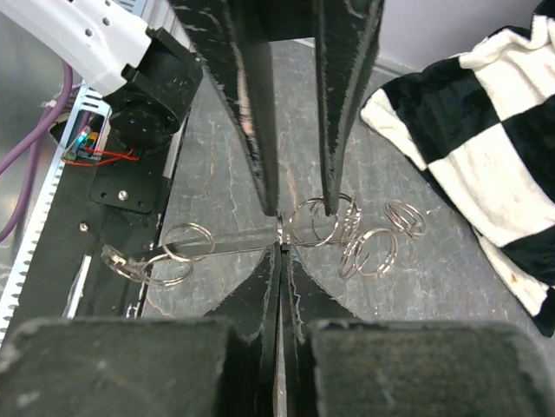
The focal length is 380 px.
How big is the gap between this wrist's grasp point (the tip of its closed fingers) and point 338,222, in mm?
374

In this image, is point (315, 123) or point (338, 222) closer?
point (338, 222)

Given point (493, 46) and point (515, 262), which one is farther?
point (515, 262)

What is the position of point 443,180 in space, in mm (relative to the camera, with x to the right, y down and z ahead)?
(254, -43, 565)

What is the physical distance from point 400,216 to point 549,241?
0.21 metres

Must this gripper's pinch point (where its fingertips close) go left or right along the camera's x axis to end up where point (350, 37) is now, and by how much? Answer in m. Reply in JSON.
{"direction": "right", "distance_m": 0.020}

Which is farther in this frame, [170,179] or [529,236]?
[529,236]

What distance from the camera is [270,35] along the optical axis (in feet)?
0.54

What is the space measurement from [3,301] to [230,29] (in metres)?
0.39

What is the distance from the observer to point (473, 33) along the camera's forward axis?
627mm

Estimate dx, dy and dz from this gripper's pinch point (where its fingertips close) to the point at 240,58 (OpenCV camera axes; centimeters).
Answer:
(-1.3, -6.4, -3.2)

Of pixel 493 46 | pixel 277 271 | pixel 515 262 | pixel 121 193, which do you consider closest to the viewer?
pixel 277 271

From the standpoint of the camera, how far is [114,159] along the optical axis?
429 millimetres

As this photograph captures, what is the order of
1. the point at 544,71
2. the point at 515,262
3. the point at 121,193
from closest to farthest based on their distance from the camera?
1. the point at 121,193
2. the point at 544,71
3. the point at 515,262

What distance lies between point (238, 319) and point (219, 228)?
1.280 feet

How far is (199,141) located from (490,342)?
18.93 inches

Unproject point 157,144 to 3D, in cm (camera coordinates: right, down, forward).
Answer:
(-13.7, -7.3, 43.2)

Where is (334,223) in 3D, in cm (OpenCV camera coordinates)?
(7.8, 2.1, 51.2)

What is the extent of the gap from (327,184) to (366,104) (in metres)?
0.47

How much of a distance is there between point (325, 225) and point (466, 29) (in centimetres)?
42.6

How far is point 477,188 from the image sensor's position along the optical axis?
0.53 meters

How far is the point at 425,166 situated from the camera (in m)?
0.58

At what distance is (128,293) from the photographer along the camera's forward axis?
40.7cm

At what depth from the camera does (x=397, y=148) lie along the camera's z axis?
1.930 feet

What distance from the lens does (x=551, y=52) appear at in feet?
1.48

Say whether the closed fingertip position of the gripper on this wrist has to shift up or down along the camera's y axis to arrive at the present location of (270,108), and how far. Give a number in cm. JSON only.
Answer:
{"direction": "up", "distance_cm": 5.7}

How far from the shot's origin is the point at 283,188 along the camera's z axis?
19.86 inches
